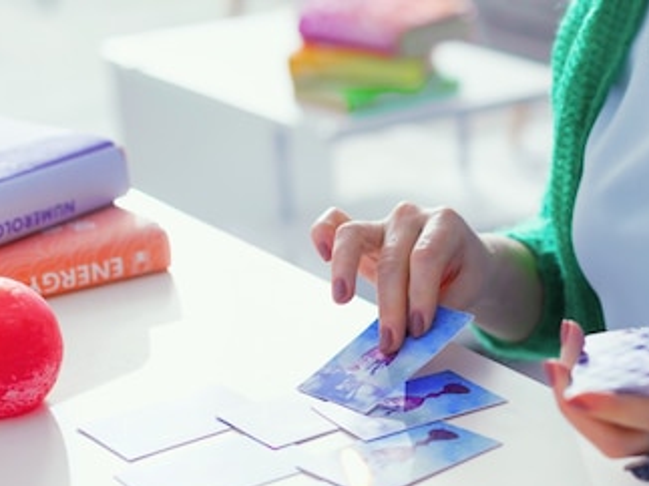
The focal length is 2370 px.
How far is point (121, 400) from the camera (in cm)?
123.3
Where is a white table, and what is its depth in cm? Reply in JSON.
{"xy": [260, 125], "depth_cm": 263.8}
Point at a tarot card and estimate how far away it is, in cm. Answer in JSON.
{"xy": [394, 454], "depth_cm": 116.7}
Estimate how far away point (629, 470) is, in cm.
113.4
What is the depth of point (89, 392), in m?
1.243
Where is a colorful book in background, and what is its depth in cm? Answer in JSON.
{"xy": [370, 95], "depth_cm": 244.9}
